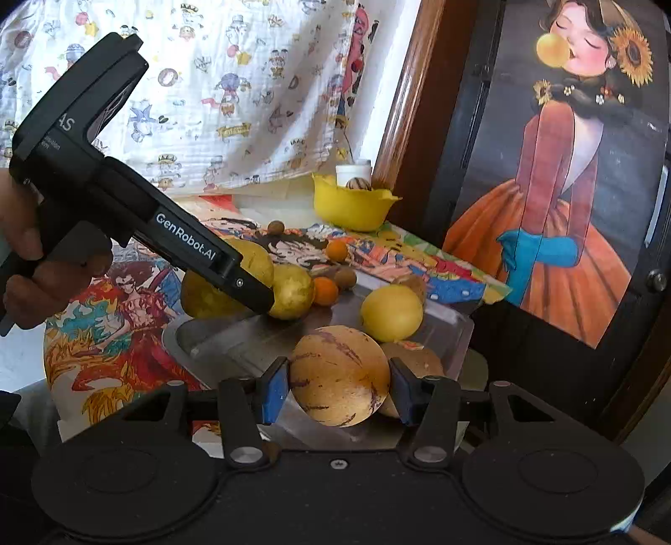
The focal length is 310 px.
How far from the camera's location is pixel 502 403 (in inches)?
2.82

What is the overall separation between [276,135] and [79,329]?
564mm

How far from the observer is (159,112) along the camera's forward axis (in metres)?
0.399

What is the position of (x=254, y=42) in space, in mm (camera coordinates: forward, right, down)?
(438, -157, -462)

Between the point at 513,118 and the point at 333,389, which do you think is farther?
the point at 513,118

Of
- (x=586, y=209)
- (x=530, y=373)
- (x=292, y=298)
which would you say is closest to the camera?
(x=292, y=298)

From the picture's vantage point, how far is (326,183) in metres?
0.652

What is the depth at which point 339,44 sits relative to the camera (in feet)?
1.902

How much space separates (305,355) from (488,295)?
50.1 centimetres

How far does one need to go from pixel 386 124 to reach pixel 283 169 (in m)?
0.329

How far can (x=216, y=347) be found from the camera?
232 millimetres

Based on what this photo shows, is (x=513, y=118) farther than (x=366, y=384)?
Yes

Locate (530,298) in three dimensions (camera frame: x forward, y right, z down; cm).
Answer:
(80.1, 56.6, 2.7)

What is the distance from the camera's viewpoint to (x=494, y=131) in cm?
77.1

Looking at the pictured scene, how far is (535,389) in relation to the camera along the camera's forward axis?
0.818m

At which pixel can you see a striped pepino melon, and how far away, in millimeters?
(339, 375), 127 millimeters

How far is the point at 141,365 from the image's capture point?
0.187 meters

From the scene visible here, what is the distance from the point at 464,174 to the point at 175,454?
3.266 ft
